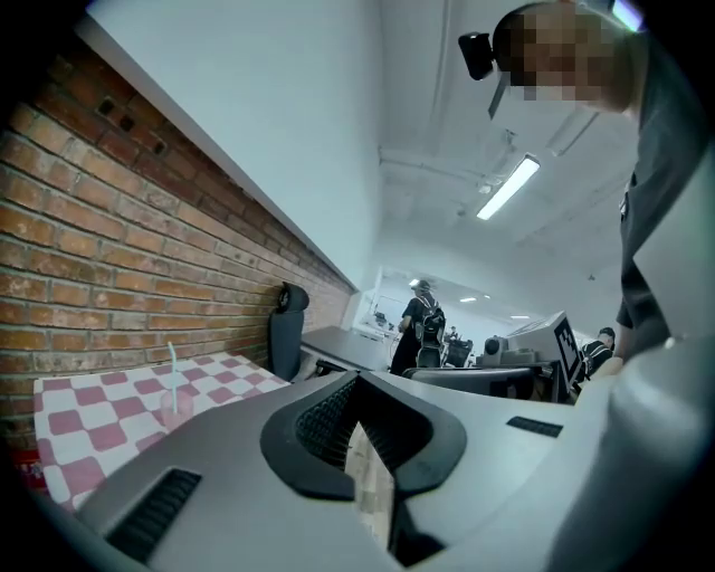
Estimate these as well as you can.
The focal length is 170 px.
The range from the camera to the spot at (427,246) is 3.05 m.
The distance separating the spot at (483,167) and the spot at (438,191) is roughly 0.80 m.
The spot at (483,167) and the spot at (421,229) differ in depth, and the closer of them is the spot at (483,167).
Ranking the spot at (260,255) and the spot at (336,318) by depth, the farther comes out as the spot at (336,318).
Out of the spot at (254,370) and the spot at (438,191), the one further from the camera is the spot at (438,191).
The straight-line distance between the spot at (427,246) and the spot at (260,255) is 3.00 m.
